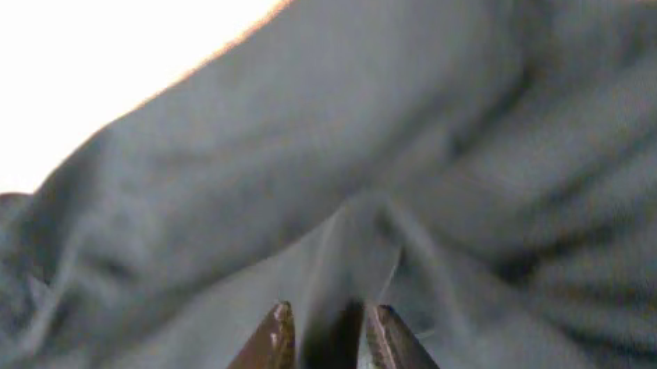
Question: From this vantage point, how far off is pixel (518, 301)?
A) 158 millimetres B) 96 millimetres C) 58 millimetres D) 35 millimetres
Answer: A

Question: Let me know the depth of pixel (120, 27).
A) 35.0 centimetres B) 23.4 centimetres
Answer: B

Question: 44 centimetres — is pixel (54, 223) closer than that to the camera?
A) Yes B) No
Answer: A

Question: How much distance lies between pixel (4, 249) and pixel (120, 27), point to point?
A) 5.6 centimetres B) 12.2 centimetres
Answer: B

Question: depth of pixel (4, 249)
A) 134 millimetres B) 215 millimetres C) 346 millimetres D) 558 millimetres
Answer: B

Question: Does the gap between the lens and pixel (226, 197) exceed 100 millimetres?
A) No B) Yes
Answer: B

